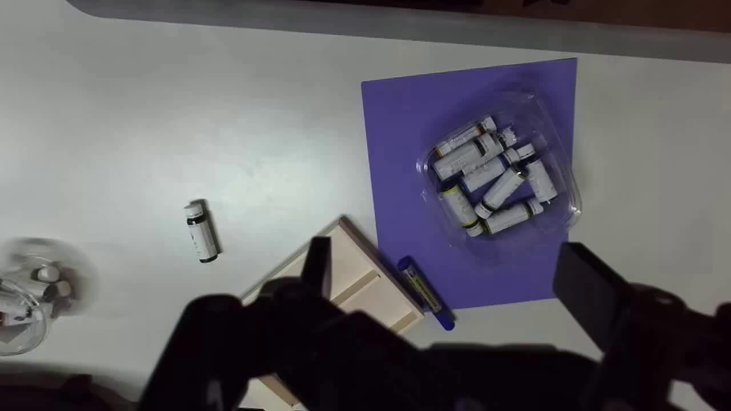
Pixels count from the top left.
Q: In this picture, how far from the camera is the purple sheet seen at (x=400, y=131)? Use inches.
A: 20.7
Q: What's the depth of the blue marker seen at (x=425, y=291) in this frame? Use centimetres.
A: 58.0
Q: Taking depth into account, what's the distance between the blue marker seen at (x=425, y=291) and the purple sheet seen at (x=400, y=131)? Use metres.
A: 0.223
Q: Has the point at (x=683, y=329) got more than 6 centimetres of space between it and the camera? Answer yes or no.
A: yes
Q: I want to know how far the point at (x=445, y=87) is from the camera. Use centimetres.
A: 51.0
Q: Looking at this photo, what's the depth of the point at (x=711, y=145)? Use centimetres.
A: 53.8
